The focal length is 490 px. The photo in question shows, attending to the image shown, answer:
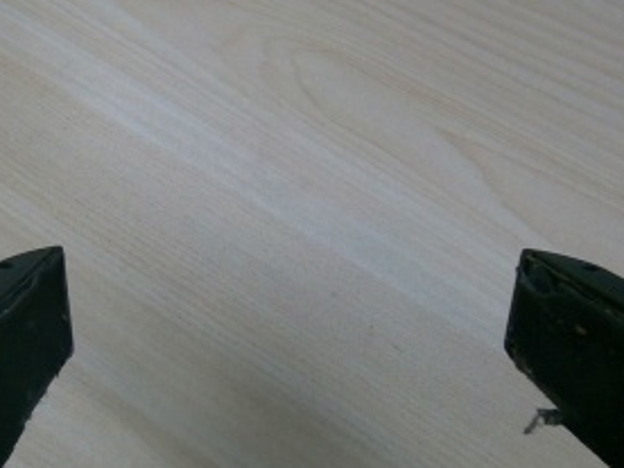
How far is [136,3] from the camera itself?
207 millimetres

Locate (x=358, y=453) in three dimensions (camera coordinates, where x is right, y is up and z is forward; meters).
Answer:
(0.014, -0.069, 0.156)

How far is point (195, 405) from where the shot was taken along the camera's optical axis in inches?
5.98

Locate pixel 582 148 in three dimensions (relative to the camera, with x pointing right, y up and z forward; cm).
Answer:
(10.8, 3.5, 21.5)

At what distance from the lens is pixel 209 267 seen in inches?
6.67

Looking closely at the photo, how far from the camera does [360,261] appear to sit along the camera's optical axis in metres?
0.18

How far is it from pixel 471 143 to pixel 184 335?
135mm

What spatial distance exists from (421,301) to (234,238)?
0.229 ft

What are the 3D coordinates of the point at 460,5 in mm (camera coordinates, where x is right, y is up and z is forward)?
(66, 104, 235)

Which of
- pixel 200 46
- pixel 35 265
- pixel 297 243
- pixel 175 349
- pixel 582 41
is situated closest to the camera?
pixel 35 265

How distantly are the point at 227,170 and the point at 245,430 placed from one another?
93 mm

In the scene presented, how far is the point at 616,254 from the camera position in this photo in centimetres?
19.8

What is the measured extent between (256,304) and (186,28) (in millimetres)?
124

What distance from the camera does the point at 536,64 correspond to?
22.8 centimetres

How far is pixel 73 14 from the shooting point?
199 millimetres

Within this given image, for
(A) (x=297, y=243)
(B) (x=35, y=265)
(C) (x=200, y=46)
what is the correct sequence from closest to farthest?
(B) (x=35, y=265)
(A) (x=297, y=243)
(C) (x=200, y=46)

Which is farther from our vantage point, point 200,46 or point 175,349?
point 200,46

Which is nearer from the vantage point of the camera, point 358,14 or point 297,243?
point 297,243

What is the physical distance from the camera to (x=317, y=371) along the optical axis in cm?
16.3

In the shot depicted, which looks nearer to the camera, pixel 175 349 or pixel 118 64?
pixel 175 349

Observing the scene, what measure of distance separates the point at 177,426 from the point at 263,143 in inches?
4.22

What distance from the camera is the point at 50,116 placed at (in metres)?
0.18

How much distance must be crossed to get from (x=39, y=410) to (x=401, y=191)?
147mm
